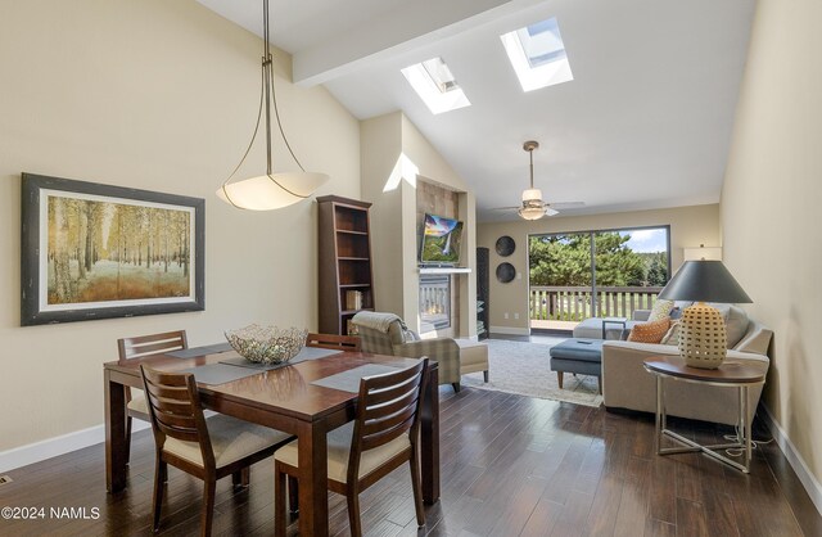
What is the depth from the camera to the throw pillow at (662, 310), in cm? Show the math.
Edges: (647, 321), (673, 302)
Real size parallel to the image plane: about 37.9 cm
Size in the image = sqrt((673 - 647)^2 + (321 - 302)^2) = 32 px
Focal length: about 420 px
Depth = focal length * real size / size in the image = 420 * 37.9 / 32 = 497.4 cm
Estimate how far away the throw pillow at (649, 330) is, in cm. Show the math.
Edges: (628, 336), (670, 328)
Real size parallel to the image plane: about 37.9 cm
Size in the image = sqrt((670 - 628)^2 + (336 - 328)^2) = 43 px
Depth = focal length * real size / size in the image = 420 * 37.9 / 43 = 370.2 cm
